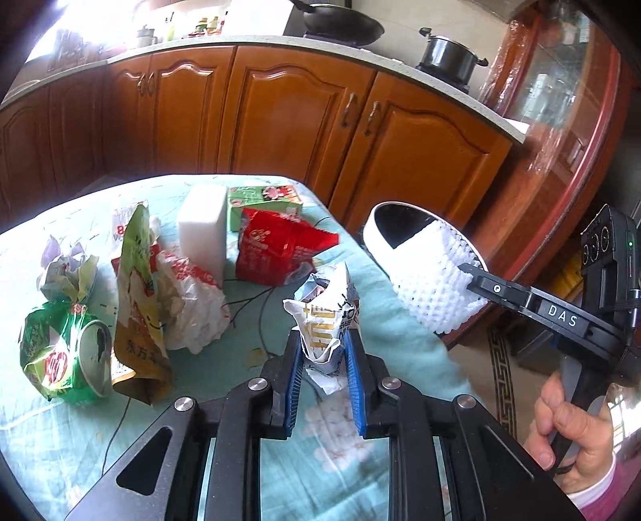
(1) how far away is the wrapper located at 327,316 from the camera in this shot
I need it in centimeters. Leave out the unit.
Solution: 11.9
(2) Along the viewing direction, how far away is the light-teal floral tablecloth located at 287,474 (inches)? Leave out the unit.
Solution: 4.9
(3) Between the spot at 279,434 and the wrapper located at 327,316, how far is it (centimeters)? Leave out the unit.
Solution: 6.3
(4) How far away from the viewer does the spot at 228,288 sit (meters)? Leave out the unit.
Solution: 0.225
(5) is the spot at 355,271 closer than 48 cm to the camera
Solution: Yes
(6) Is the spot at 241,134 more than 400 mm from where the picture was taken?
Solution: Yes
